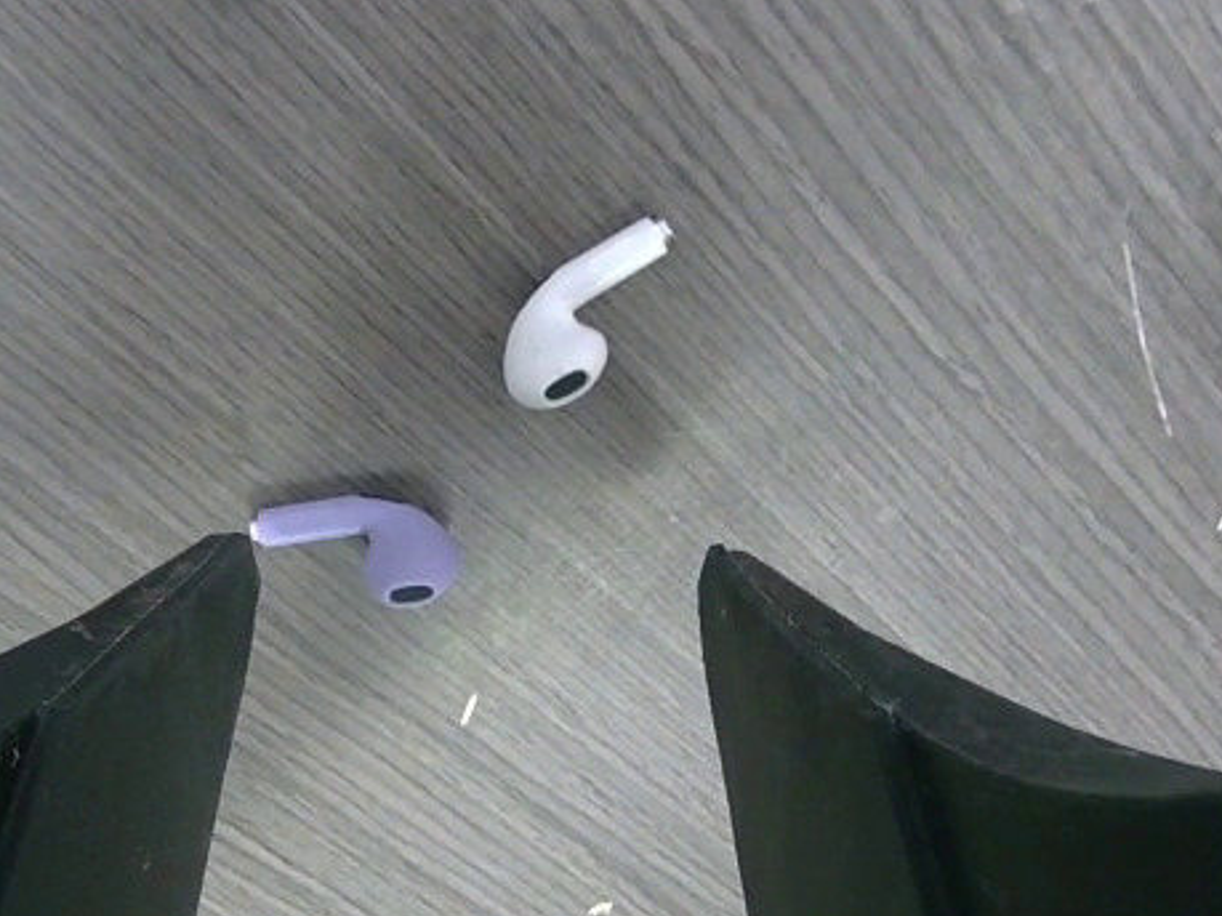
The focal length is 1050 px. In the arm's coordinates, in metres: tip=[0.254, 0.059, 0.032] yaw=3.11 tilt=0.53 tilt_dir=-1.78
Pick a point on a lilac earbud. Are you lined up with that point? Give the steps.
Lilac earbud: pixel (413, 560)
Going straight down, the gripper lands at: (459, 504)
Error right in the picture ≈ -0.008 m
Error up in the picture ≈ -0.004 m
Picture right, in the arm's axes = (cos(yaw), sin(yaw)) = (cos(3.11), sin(3.11)) = (-1.000, 0.032)
Picture up, in the arm's axes = (-sin(yaw), cos(yaw)) = (-0.032, -1.000)
Move = error right · picture right + error up · picture up = -0.008 · (-1.000, 0.032) + (-0.004) · (-0.032, -1.000) = (0.008, 0.004) m
Goal = tip + move = (0.254, 0.059) + (0.008, 0.004) = (0.262, 0.063) m
Distance to move = √(0.008² + 0.004²) = 0.009 m
Lined up (within 0.02 m)? 0.009 < 0.02, so yes
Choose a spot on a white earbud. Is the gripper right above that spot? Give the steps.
White earbud: pixel (555, 358)
Going straight down, the gripper lands at: (459, 504)
Error right in the picture ≈ 0.012 m
Error up in the picture ≈ 0.028 m
Picture right, in the arm's axes = (cos(yaw), sin(yaw)) = (cos(3.11), sin(3.11)) = (-1.000, 0.032)
Picture up, in the arm's axes = (-sin(yaw), cos(yaw)) = (-0.032, -1.000)
Move = error right · picture right + error up · picture up = 0.012 · (-1.000, 0.032) + 0.028 · (-0.032, -1.000) = (-0.013, -0.028) m
Goal = tip + move = (0.254, 0.059) + (-0.013, -0.028) = (0.241, 0.031) m
Distance to move = √((-0.013)² + (-0.028)²) = 0.031 m
Lined up (within 0.02 m)? 0.031 ≥ 0.02, so no
